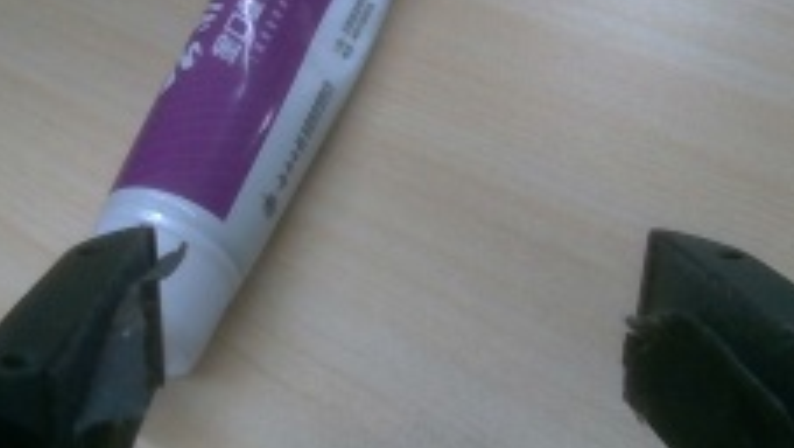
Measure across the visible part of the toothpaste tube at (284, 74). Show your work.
Physical span ≈ 3.5 cm
Edges: (199, 27), (340, 106)
Apparent span = √((340 − 199)² + (106 − 27)²) = 162 px
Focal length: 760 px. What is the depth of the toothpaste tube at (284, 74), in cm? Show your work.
Distance = focal length × physical span ÷ apparent span = 760 × 3.5 ÷ 162 = 16.4 cm
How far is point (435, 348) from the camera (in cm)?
14.9
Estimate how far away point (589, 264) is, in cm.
15.7
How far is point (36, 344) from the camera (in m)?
0.07
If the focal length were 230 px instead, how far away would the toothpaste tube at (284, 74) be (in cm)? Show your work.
Distance = focal length × physical span ÷ apparent span = 230 × 3.5 ÷ 162 = 5.0 cm
